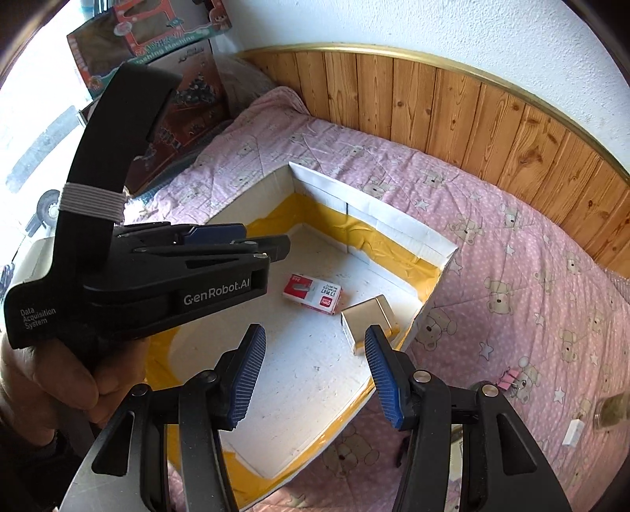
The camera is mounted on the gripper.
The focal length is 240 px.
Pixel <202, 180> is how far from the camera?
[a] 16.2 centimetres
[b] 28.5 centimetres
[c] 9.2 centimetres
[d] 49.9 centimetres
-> [d]
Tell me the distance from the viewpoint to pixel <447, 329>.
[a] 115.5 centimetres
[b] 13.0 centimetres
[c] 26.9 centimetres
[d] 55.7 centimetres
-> [c]
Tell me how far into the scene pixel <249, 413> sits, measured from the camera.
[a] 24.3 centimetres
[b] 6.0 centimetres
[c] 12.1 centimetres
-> [a]
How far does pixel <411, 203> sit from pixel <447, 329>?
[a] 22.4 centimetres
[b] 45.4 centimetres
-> [a]
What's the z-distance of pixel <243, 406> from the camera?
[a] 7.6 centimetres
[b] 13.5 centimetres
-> [a]
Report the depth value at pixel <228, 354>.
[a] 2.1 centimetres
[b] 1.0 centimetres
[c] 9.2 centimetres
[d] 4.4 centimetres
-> [c]
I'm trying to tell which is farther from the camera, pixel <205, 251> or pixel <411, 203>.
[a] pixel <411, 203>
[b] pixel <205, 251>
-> [a]
